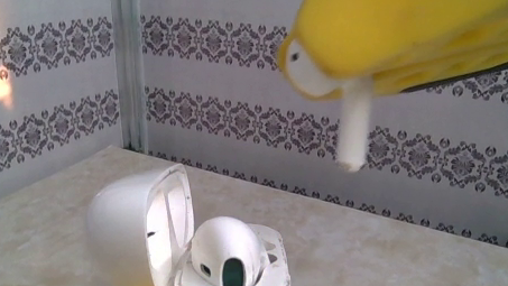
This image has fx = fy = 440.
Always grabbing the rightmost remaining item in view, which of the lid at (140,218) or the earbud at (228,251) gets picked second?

the lid

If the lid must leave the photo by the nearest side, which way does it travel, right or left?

left

